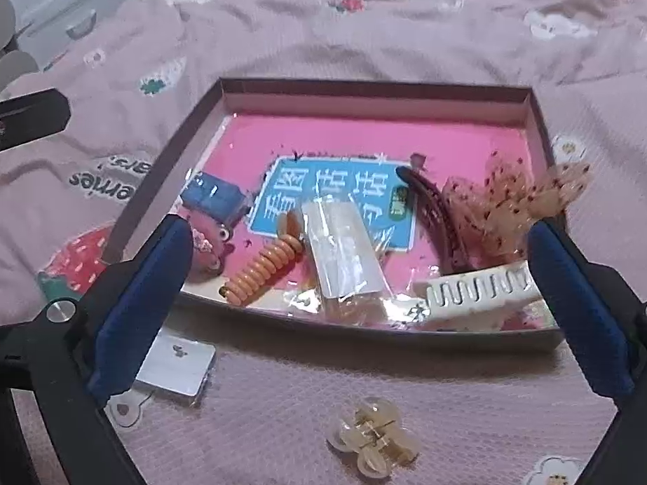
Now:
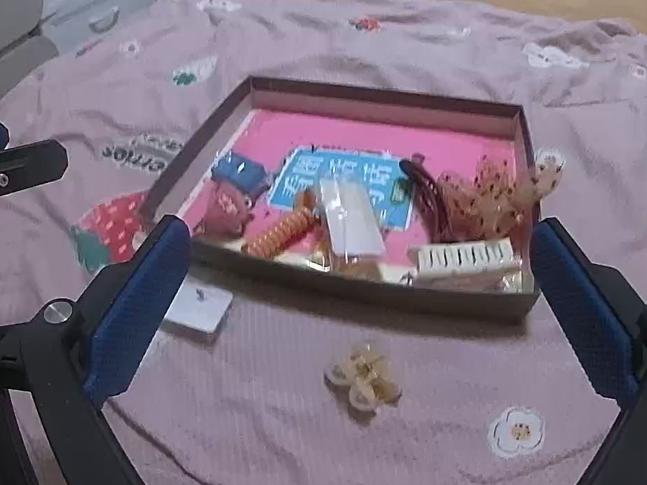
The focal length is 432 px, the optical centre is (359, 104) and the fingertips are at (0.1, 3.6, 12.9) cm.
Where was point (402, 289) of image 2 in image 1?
[411, 334]
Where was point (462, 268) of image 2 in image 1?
[481, 303]
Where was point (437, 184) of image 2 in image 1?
[443, 195]
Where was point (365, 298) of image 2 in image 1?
[367, 339]
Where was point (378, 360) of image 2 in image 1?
[387, 424]
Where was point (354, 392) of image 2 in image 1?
[363, 461]
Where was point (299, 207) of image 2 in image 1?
[283, 236]
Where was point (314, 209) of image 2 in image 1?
[300, 236]
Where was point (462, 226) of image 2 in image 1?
[475, 242]
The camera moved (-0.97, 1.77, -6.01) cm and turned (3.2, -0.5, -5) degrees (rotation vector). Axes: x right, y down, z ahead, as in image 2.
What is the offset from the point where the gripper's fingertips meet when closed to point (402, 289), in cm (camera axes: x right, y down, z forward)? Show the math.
Same point in image 1: (411, 334)
Lens distortion: too large to triangulate
Depth: about 25.5 cm
Right of the camera: about 2.7 cm
Down from the camera: about 11.8 cm
From the fingertips = (right, down, depth) - fingertips = (2.7, 11.8, 25.5) - (0.1, 3.6, 12.9) = (2.6, 8.2, 12.6) cm
Between the fingers? no
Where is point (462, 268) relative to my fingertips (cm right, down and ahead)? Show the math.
Same point in image 1: (481, 303)
Lens distortion: too large to triangulate
Depth: about 26.2 cm
Right of the camera: about 6.7 cm
Down from the camera: about 10.7 cm
From the fingertips = (right, down, depth) - fingertips = (6.7, 10.7, 26.2) - (0.1, 3.6, 12.9) = (6.6, 7.1, 13.3) cm
Between the fingers? no
